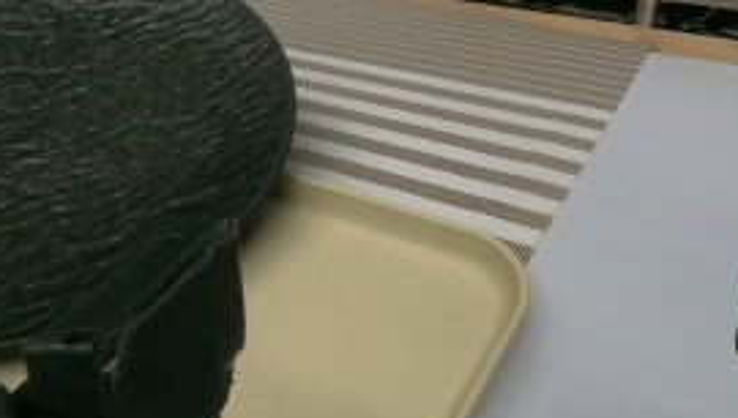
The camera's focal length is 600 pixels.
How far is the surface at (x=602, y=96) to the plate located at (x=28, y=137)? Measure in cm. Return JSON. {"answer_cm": 28.4}
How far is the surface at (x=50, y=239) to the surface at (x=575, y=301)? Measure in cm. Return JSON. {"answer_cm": 19.5}
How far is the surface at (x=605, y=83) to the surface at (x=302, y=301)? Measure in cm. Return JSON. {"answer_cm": 23.0}
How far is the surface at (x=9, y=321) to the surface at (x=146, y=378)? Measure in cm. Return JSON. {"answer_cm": 17.1}
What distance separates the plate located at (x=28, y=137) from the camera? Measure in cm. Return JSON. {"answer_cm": 26.5}
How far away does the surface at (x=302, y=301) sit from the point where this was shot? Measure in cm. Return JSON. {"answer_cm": 21.7}
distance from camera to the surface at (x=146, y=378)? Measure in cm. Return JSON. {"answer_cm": 6.8}
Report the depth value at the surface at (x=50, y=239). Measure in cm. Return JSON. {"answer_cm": 23.4}
